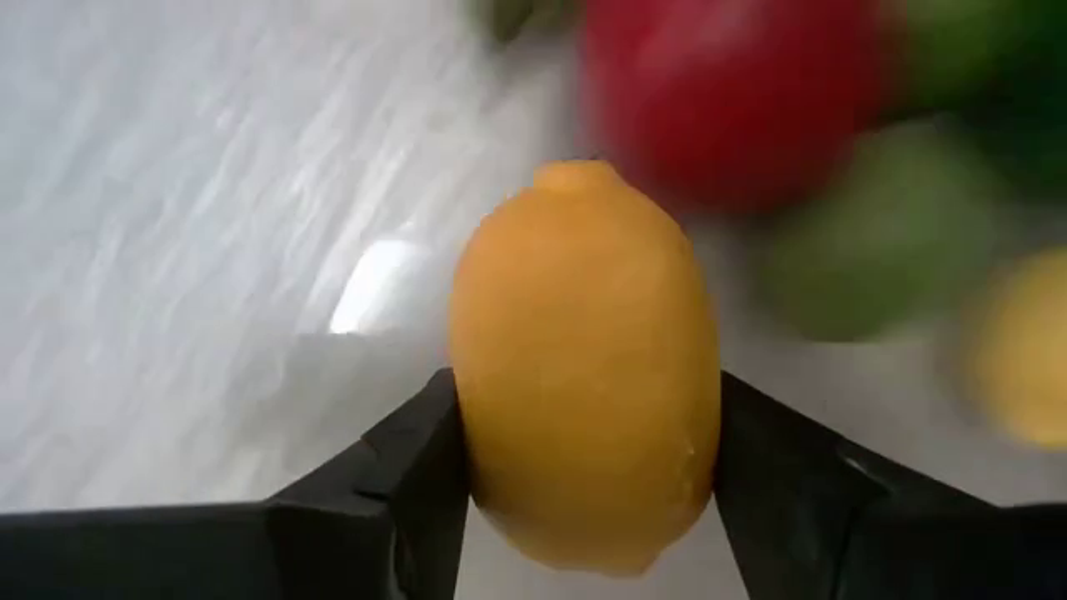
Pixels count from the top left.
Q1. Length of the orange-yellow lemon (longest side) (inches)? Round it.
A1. 3

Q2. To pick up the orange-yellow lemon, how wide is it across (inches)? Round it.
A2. 2

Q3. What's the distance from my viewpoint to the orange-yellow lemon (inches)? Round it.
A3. 3

